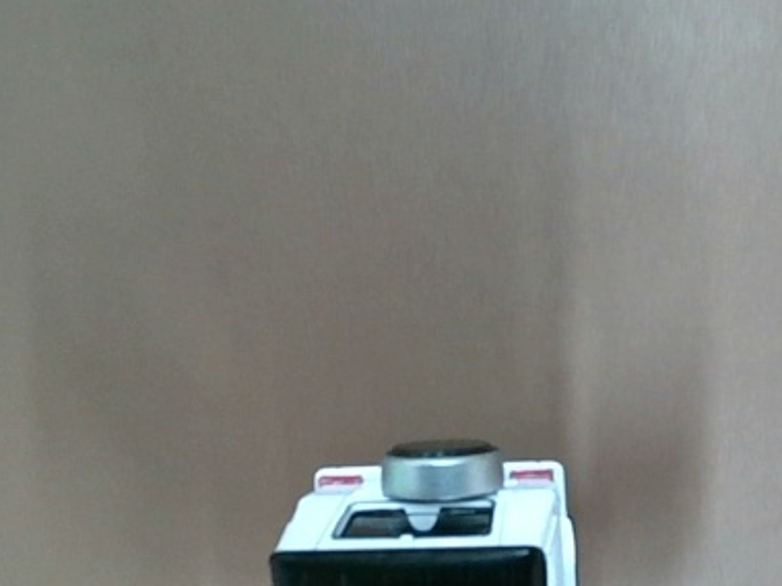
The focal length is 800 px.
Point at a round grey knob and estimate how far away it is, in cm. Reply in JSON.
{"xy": [440, 467], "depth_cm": 13.2}
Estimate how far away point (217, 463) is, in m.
0.172
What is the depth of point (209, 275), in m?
0.169
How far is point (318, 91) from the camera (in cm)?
16.5
